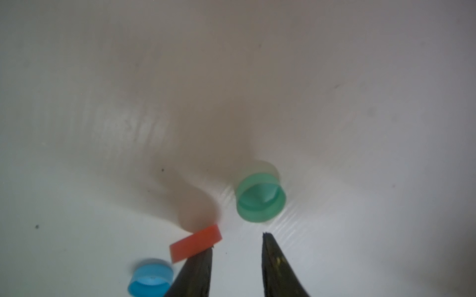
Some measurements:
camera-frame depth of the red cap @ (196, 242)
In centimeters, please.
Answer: About 8.0 cm from the camera.
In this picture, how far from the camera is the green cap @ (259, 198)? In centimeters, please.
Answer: Depth: 9.3 cm.
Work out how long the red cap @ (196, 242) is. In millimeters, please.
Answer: 26 mm end to end.
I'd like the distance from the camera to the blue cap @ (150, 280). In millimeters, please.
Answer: 112 mm or so.
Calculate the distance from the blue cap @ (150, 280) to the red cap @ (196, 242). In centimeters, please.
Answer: Close to 6.6 cm.
